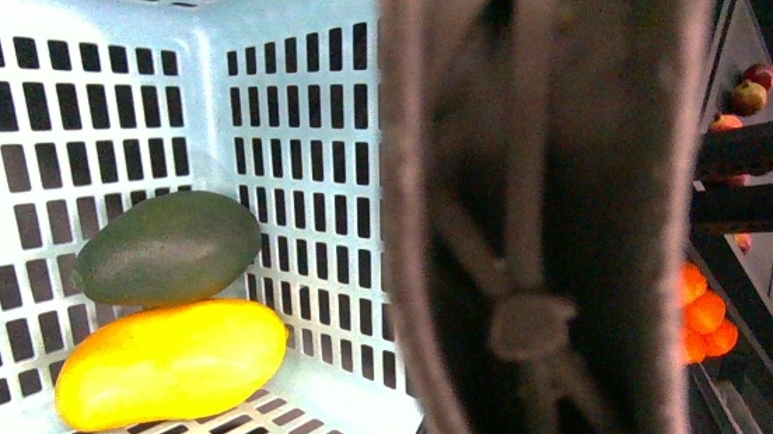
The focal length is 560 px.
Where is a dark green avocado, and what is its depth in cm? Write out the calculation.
Pixel: (168, 247)
Edge pixels: (77, 274), (259, 228)
Span in pixels = √((259 − 77)² + (274 − 228)²) = 188 px
Actual span ≈ 9.6 cm
Distance from the camera = focal length × actual span ÷ span in pixels = 560 × 9.6 ÷ 188 = 28.6 cm
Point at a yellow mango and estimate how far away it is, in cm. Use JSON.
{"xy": [174, 361], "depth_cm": 28.8}
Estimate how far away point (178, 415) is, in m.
0.298
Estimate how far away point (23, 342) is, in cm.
28.3
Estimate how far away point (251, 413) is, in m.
0.323
